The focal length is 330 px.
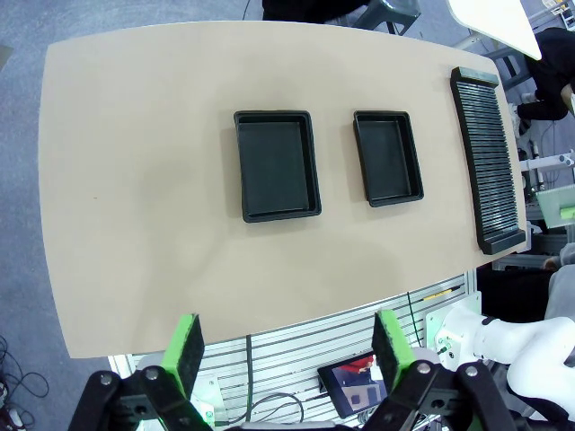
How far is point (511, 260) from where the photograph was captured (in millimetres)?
1649

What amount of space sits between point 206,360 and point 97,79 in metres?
0.61

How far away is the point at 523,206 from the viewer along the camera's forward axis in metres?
0.80

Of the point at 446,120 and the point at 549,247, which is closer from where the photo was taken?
the point at 446,120

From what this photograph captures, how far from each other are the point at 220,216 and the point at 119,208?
176 millimetres

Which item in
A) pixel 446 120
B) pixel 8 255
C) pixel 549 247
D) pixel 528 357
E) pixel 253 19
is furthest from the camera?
pixel 549 247

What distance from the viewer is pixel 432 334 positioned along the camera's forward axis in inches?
32.74

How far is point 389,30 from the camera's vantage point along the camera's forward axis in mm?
1539

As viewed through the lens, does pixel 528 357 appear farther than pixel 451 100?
No

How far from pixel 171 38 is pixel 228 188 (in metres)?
0.31

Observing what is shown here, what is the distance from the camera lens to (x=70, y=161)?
46.2 cm

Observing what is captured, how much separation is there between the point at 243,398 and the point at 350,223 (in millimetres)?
477

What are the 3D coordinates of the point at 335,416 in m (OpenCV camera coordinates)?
(0.128, 0.524, 0.750)

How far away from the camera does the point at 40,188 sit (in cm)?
44.5

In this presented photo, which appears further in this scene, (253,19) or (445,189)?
(253,19)

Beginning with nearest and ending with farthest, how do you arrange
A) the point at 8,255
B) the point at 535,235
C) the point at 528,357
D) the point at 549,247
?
1. the point at 528,357
2. the point at 8,255
3. the point at 549,247
4. the point at 535,235

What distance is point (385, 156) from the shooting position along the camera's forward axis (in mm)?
646

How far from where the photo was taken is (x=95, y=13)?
3.875 feet

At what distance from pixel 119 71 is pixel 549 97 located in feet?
7.59

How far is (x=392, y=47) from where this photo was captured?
2.177ft

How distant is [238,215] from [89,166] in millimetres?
277

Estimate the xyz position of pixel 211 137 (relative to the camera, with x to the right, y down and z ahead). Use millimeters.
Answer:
(-132, -142, 540)

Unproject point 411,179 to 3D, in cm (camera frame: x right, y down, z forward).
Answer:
(26.3, -8.7, 65.4)
